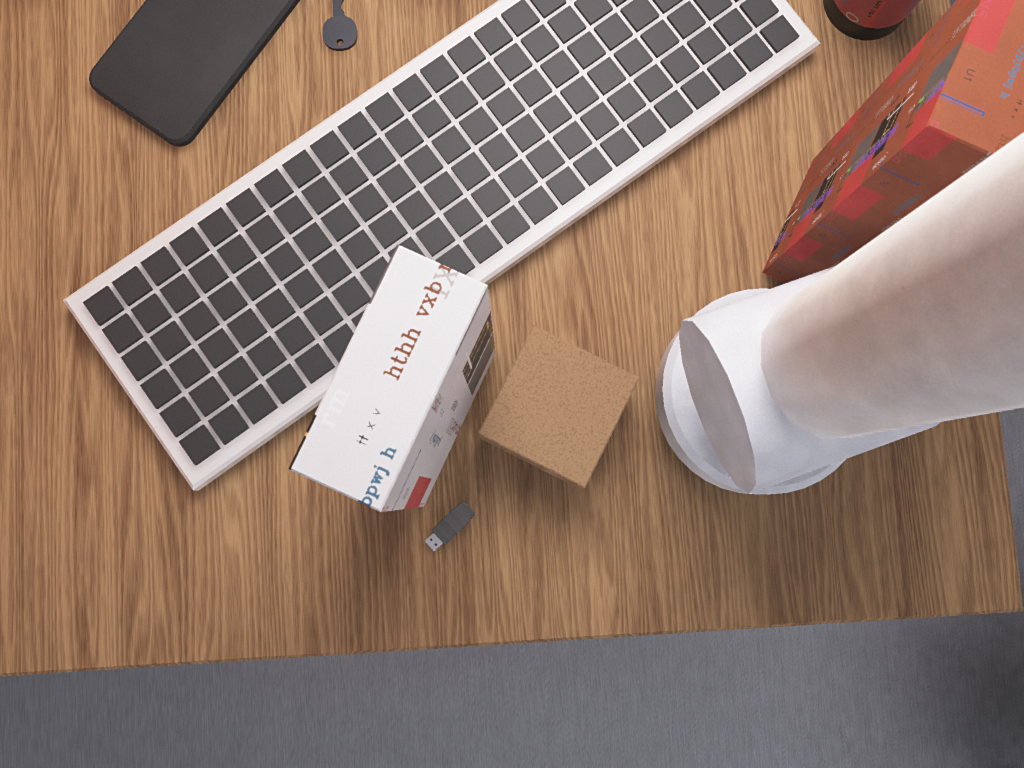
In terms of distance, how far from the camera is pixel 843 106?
0.56 m

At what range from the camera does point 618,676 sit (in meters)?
1.40

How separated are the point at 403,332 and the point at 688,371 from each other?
0.531 feet

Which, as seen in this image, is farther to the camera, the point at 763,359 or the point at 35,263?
the point at 35,263

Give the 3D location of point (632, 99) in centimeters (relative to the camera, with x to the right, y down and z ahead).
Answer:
(6.8, -16.1, 54.3)

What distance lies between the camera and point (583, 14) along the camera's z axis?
1.801 feet

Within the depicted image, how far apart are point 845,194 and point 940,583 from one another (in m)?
0.24

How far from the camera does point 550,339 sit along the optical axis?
50.1cm

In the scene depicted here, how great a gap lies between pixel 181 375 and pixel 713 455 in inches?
11.41

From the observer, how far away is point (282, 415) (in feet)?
1.72

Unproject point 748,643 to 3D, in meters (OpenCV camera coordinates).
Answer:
(0.347, 0.381, 1.409)

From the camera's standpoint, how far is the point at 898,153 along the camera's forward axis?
1.168ft

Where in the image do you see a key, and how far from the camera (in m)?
(339, 29), 0.562 m

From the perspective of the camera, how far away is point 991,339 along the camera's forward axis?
0.725ft

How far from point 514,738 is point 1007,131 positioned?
1.23 m

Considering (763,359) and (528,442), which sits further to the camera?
(528,442)

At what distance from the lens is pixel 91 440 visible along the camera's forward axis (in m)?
0.54

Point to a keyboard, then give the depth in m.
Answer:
(421, 181), 0.537 m

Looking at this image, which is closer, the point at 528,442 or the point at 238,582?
the point at 528,442
